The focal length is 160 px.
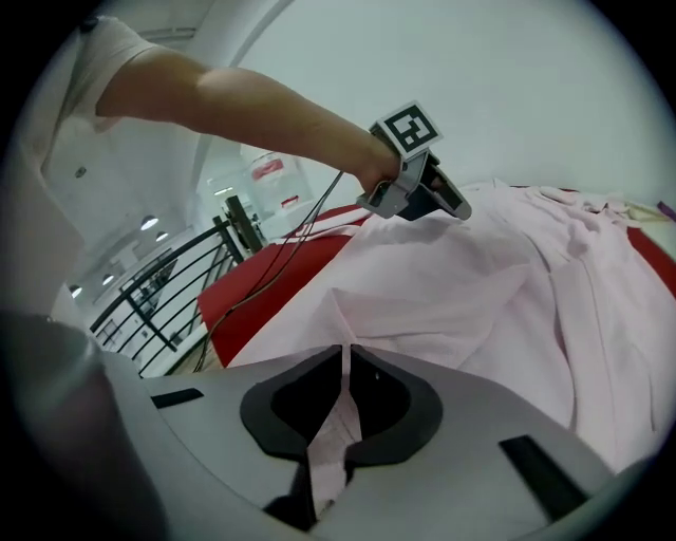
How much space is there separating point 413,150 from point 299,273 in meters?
0.275

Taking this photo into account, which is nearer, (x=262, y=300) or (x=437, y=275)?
(x=437, y=275)

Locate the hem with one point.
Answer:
[496, 296]

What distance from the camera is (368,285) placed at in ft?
0.647

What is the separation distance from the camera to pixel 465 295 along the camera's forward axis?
0.132m

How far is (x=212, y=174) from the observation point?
2856 mm

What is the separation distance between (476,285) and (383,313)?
0.100 m

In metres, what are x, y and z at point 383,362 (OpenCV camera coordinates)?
(0.022, 0.053, 0.081)

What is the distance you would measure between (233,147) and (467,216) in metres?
4.931

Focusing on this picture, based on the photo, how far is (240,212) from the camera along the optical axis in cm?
176.3

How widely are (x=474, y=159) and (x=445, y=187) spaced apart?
49.1cm

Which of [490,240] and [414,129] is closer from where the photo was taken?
[414,129]

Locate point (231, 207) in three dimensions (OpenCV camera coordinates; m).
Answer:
(-1.403, -0.766, 1.678)

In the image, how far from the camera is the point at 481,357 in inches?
3.29

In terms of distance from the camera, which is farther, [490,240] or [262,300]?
[262,300]

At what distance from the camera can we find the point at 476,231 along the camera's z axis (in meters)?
0.205

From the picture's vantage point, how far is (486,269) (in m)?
0.144

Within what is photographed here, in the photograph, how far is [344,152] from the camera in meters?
0.187
